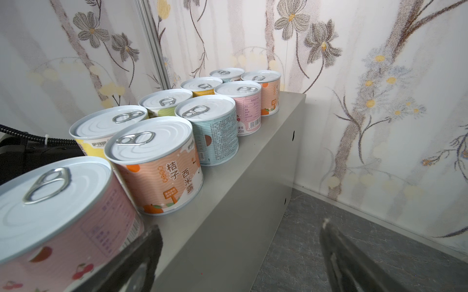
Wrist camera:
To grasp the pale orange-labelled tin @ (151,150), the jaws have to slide left.
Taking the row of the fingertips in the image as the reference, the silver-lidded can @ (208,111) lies above it.
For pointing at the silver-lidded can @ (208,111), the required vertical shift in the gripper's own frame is up.
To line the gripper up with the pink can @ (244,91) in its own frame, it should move 10 millimetres to the right and 36 millimetres up.
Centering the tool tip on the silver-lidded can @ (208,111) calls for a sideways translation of 35 millimetres to the left.
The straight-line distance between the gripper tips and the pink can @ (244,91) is 195 millimetres.
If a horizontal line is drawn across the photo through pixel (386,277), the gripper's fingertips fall above it.
